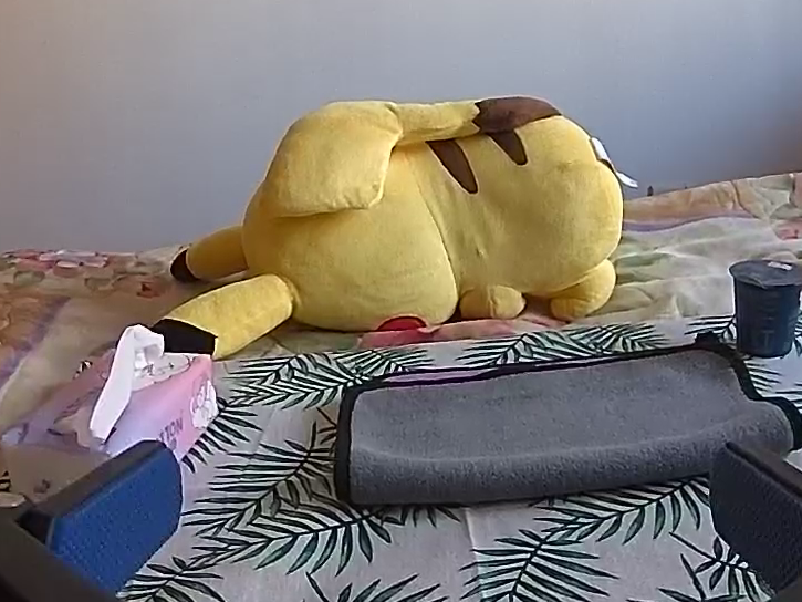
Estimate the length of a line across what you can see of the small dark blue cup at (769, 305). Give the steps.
Physical size ≈ 8.1 cm
Endpoints: (769, 260), (769, 359)
Size in the image = 359 - 260 = 99 px
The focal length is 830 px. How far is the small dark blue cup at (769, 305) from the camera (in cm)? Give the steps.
Distance from the camera = focal length * physical size / size in the image = 830 * 8.1 / 99 = 67.9 cm
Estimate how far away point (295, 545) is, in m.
0.428
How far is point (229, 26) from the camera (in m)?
1.708
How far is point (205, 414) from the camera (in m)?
0.566
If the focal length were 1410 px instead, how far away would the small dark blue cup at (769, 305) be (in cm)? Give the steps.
Distance from the camera = focal length * physical size / size in the image = 1410 * 8.1 / 99 = 115.4 cm
